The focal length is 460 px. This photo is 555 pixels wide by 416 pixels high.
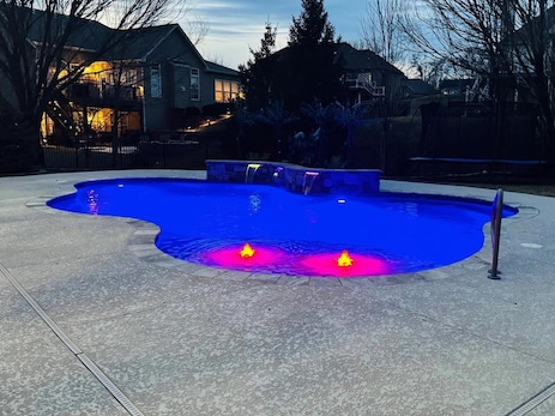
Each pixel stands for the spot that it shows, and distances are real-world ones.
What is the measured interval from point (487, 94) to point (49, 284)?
51.4 feet

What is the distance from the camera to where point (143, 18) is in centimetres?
1717

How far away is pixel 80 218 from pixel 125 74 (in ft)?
60.7

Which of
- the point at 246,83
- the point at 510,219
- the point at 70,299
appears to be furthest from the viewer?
the point at 246,83

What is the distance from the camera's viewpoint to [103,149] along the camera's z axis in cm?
2210

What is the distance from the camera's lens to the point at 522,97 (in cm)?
1460

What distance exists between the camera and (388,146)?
50.2ft

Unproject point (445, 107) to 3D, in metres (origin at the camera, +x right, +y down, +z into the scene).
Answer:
(5.54, -3.32, 14.95)

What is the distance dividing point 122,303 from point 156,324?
1.86ft

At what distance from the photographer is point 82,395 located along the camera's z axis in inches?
101

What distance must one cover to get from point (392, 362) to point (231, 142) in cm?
1688

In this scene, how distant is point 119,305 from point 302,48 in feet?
52.5

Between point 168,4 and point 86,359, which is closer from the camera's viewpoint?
point 86,359

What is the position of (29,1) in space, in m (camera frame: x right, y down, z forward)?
(-8.15, -6.80, 15.92)

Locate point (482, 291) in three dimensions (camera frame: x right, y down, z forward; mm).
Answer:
(1844, 755, 4053)

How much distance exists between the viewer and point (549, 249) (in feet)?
18.0

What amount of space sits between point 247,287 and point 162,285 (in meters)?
0.78

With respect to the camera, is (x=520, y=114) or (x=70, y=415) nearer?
(x=70, y=415)

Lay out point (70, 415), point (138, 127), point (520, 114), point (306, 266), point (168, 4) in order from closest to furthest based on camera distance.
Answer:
point (70, 415) → point (306, 266) → point (520, 114) → point (168, 4) → point (138, 127)

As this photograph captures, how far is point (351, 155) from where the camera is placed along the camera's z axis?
14057 mm

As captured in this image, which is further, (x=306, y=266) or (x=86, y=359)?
(x=306, y=266)

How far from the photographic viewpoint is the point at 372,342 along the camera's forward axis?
311 centimetres

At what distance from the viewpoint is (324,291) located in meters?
4.12
